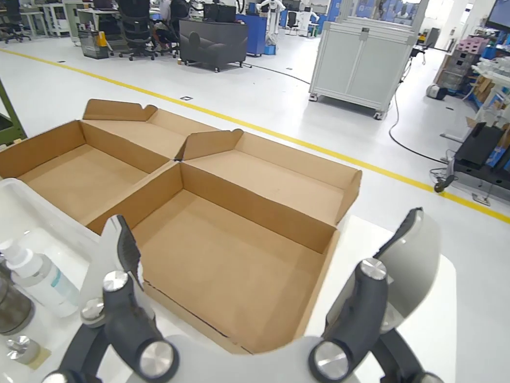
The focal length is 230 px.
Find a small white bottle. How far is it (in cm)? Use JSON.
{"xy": [34, 273], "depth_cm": 24.0}
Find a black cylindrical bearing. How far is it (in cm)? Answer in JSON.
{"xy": [6, 305], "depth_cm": 25.5}
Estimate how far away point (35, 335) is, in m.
0.277
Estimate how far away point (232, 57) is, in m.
3.243
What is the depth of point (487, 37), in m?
2.466
